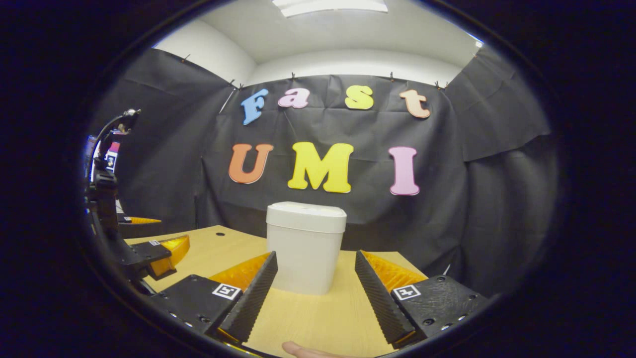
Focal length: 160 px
<question>distance from camera to the spot at 229,142? Report lengths in meters. Digits only.</question>
<answer>0.984</answer>
<question>The spot at 303,82 — depth? Report lengths in meters. Digits only.</question>
<answer>1.008</answer>
<question>what is distance of the spot at 350,117 to the camera
Report lengths in meters. Digits only.</question>
<answer>0.899</answer>
<question>closer to camera: the spot at 282,279 or the spot at 429,252?</question>
<answer>spot at 282,279</answer>
<question>Estimate how far from the lens the spot at 380,190 is. Report lengths in meters. Digits only.</question>
<answer>0.786</answer>
<question>Give the depth of the spot at 277,144 relative to the camera. Report lengths in meters. Digits only.</question>
<answer>0.946</answer>
<question>How far is it from the spot at 350,117 over to the spot at 429,252? Report lengths in meters. Digits only.</question>
<answer>1.046</answer>
